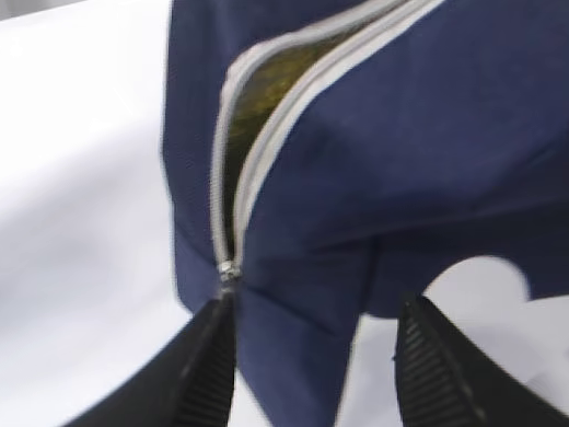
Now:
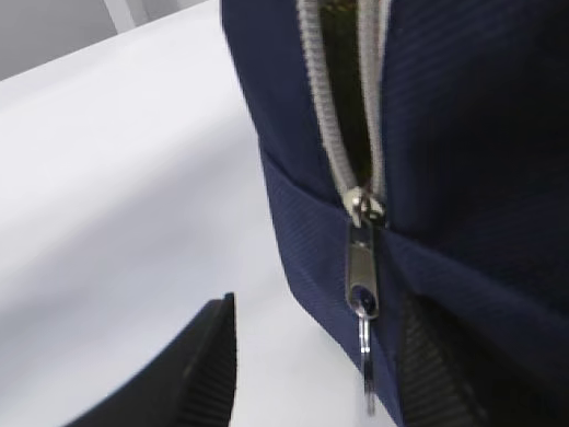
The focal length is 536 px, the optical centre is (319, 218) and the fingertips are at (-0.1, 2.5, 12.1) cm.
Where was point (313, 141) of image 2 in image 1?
[208, 231]
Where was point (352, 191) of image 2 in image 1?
[226, 262]
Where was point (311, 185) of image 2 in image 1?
[202, 252]
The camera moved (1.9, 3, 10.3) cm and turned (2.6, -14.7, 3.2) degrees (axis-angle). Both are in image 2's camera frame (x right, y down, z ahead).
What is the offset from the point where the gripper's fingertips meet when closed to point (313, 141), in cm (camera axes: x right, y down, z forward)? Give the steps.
In image 1: (208, 231)
Lens distortion: small
Without the rotation = (208, 231) rotated by (-2.6, 14.7, -3.2) degrees = (349, 257)
Disparity in y = 257 - 141 = 116 px
Pixels from centre = 257 - 218 = 39 px
Depth = (focal length * move down - pixels from centre * move ahead) / disparity = (536 * 3 - 39 * 10.3) / 116 = (1608 - 401.7) / 116 = 1206.3 / 116 = 10.4 cm
Right of the camera = (x - centre x) * depth / focal length = (313 - 319) * 10.4 / 536 = -0.1 cm
Down from the camera = (y - centre y) * depth / focal length = (141 - 218) * 10.4 / 536 = -1.5 cm
Offset = (right, down, depth) - fingertips = (-0.1, -1.5, 10.4) - (-0.1, 2.5, 12.1) = (0.0, -4.0, -1.7) cm
Between the fingers? no
